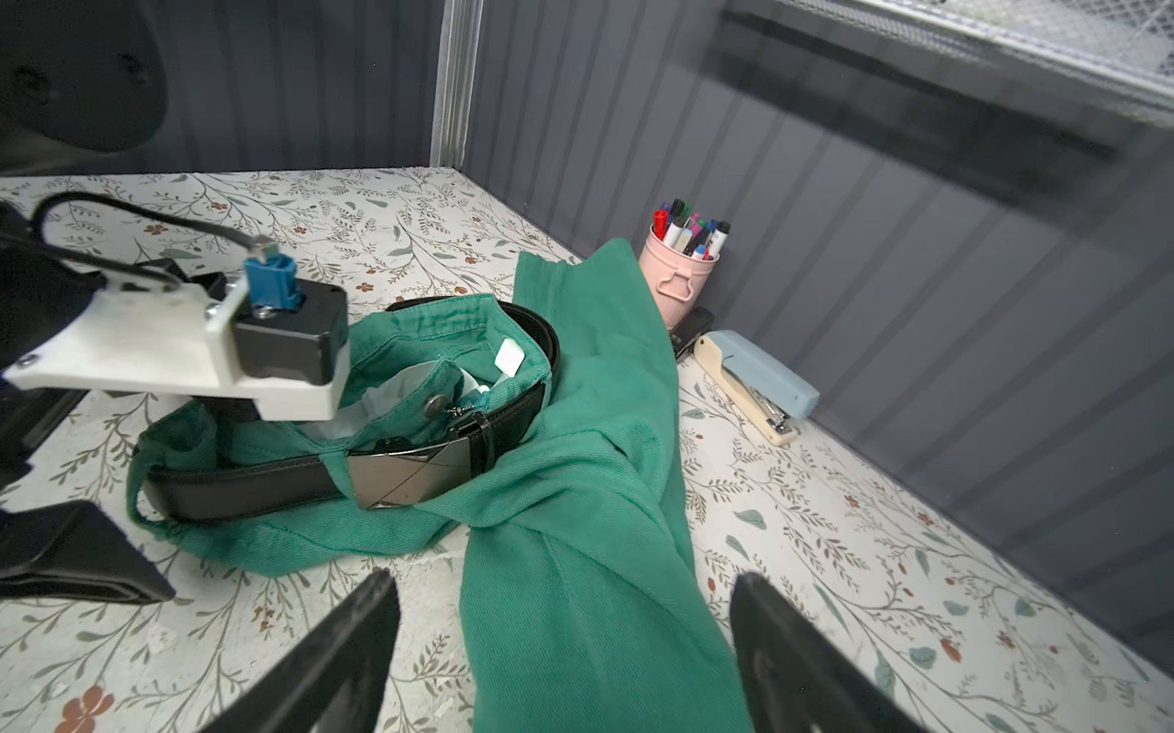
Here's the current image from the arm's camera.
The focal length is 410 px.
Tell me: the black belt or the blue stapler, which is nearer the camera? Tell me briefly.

The black belt.

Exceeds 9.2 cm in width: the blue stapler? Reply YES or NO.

NO.

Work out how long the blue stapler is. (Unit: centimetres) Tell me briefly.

It measures roughly 14.5 cm.

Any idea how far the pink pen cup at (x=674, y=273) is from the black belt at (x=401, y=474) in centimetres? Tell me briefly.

They're about 36.8 cm apart.

